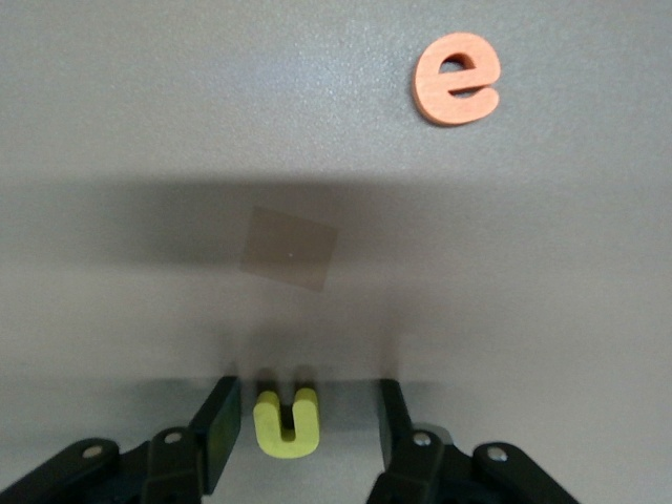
* **point (271,292) camera distance:** 6 in
* **camera range to point (33,25):** 5 in
* **true distance point (437,385) to point (291,215):** 3 in
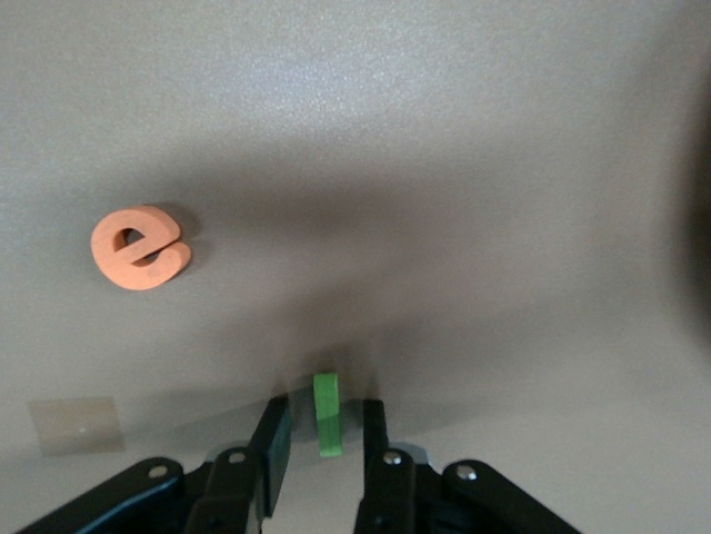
* **point (612,315) camera distance:** 6 in
* **camera range to point (536,147):** 5 in
* **true distance point (366,254) to point (612,315):** 4 in
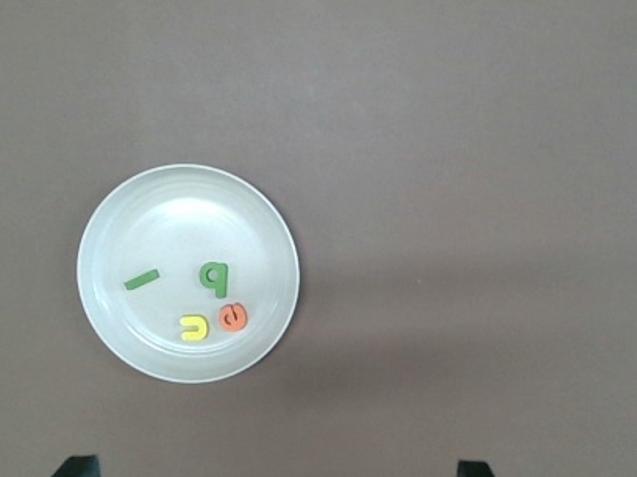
* **point (505,97) camera distance:** 21 in
* **camera range to point (553,92):** 21 in
* **true distance point (330,412) to point (130,304):** 8 in
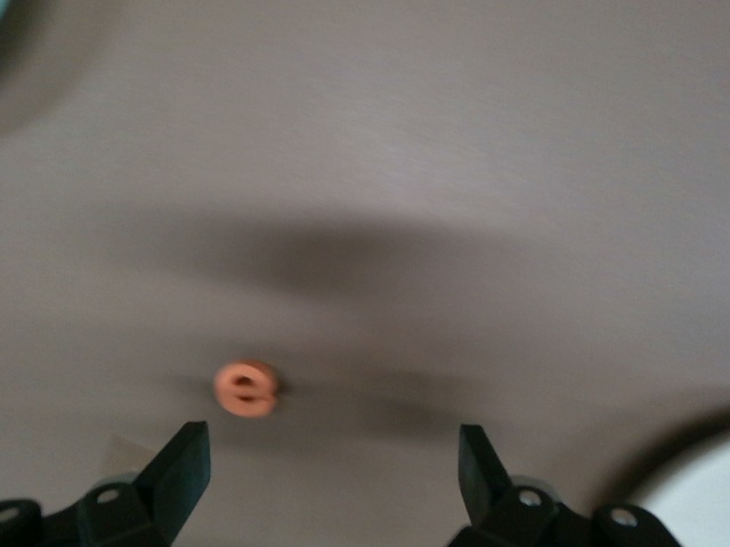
* **point (48,465) camera distance:** 9 in
* **camera range to point (204,157):** 8 in
* **true distance point (501,144) to point (48,465):** 11 in
